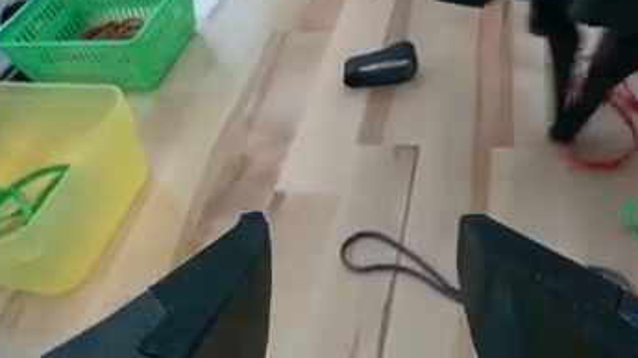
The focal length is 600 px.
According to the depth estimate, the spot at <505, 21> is 17.6 inches from the camera.
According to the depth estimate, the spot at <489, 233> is 3.8 inches from the camera.
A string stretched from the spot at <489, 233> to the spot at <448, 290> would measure 8.8 inches.
